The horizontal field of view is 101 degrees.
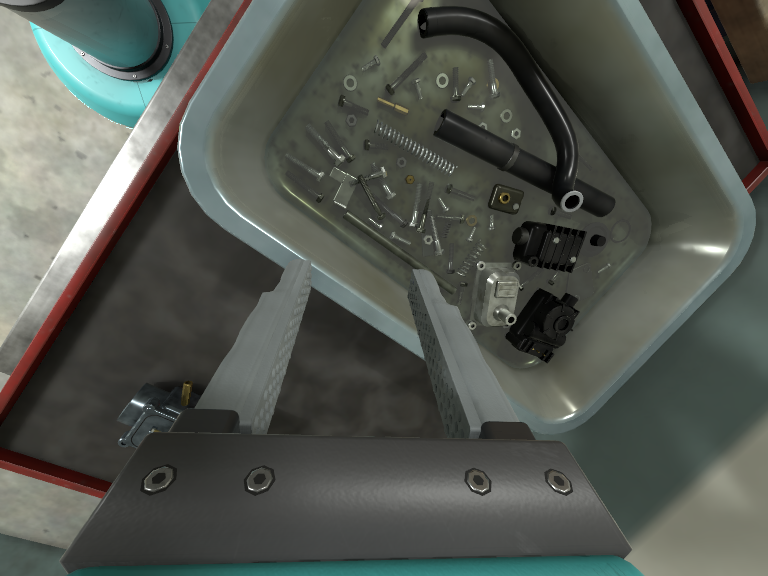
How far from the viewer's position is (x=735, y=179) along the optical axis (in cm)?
25.2

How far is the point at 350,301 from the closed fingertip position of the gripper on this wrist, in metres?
0.057

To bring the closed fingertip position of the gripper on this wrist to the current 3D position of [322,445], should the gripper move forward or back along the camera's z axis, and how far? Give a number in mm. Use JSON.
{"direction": "back", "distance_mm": 110}

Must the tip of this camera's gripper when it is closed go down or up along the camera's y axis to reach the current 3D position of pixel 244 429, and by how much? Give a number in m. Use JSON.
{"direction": "down", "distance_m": 0.038}

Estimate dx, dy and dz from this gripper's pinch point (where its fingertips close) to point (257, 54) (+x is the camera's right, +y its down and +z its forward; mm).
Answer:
(-56, -121, 2)

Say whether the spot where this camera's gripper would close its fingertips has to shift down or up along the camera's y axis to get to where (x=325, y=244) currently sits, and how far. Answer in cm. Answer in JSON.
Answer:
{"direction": "up", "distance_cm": 2.8}

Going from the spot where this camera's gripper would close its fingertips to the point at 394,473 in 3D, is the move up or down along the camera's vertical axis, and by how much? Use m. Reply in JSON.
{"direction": "down", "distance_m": 0.037}

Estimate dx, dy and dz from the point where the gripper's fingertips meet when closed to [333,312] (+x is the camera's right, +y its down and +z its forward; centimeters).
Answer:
(-3.6, 2.8, 12.9)

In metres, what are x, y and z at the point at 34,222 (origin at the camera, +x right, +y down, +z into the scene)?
(-1.139, -0.213, 1.026)

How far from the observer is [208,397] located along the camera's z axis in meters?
0.076

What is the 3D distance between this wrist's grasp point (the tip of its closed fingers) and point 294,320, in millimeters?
57

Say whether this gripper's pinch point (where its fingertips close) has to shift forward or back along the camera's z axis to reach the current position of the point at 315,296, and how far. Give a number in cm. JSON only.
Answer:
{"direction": "forward", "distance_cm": 12.1}

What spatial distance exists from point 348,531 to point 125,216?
10.95 inches

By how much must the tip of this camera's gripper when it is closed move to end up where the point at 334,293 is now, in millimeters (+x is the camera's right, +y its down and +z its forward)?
(-22, 9, 50)

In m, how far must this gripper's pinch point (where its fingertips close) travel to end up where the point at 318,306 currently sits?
0.136

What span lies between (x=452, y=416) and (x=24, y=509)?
85.56 inches

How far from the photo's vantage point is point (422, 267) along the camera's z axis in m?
0.286

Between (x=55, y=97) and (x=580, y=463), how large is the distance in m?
1.533

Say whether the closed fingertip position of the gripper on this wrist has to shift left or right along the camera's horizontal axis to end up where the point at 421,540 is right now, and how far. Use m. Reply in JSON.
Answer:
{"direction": "right", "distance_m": 0.018}

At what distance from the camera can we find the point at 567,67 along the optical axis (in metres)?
0.242
